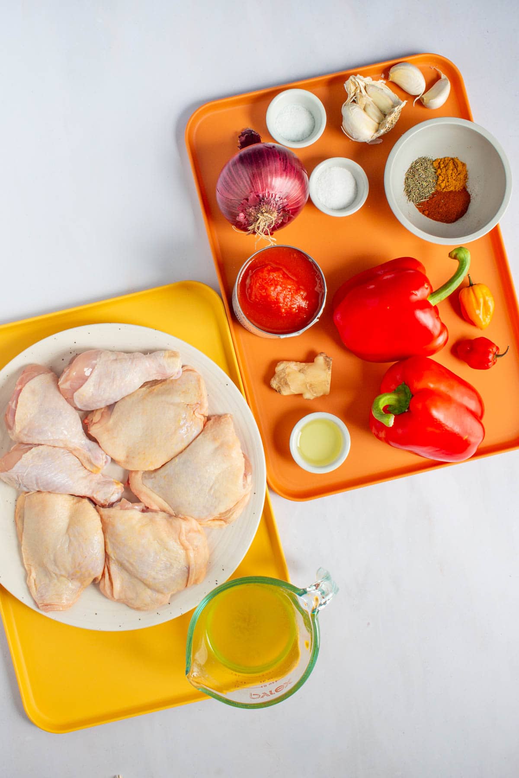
**To pick up the red bell pepper at [394, 310], how wide is it across?**
3.0 inches

**I'd like to know the width of the white ceramic bowl at [478, 180].**
4.1 inches

**open gripper how much for the glass measuring cup at [256, 639]?**
4.0 inches

**need width of the red onion at [262, 188]**
2.9 inches

**What is the length of the raw chicken piece at [113, 376] at its widest or tallest, whichever is longer?**
3.8 inches

